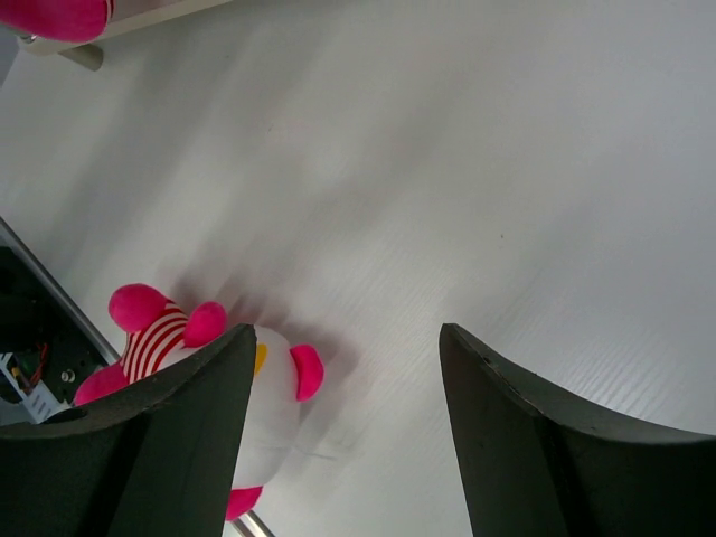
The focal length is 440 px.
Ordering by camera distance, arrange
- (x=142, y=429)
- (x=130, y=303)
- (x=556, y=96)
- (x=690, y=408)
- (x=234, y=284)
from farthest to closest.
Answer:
(x=234, y=284) > (x=130, y=303) > (x=556, y=96) > (x=690, y=408) > (x=142, y=429)

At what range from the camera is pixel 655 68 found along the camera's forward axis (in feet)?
0.93

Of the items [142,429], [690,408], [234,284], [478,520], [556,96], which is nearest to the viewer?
[142,429]

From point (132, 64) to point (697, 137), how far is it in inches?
19.47

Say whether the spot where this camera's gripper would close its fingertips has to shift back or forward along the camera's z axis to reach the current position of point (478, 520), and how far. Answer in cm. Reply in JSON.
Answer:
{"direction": "back", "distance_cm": 4.4}

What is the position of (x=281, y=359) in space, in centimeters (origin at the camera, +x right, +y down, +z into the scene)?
(-5.6, 6.4, 32.0)

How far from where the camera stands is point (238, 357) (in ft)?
0.41

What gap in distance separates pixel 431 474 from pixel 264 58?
0.37m

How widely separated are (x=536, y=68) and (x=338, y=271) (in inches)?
8.19

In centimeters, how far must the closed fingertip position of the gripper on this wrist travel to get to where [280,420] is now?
18.4

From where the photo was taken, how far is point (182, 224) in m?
0.42

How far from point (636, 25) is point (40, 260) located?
1.954ft

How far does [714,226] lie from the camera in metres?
0.27

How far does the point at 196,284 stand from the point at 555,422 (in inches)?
15.14

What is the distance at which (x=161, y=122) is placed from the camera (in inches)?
16.90

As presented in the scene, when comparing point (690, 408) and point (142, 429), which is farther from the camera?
point (690, 408)

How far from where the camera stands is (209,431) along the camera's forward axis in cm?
10.0

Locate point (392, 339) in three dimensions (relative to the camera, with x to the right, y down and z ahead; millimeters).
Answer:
(26, 52, 340)

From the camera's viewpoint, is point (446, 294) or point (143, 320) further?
point (143, 320)

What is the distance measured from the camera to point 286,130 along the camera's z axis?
1.241 ft

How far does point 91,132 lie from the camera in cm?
46.4

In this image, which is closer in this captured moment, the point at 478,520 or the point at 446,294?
the point at 478,520

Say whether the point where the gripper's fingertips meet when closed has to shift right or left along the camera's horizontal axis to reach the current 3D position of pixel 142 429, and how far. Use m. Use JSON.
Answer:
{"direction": "left", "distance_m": 0.030}

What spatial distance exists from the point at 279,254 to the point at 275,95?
0.14m

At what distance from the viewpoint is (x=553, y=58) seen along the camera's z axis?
0.30m

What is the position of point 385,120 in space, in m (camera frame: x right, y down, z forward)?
(0.022, -0.120, 0.347)

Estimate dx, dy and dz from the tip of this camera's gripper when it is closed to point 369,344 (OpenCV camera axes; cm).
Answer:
(1.3, 3.6, 19.7)
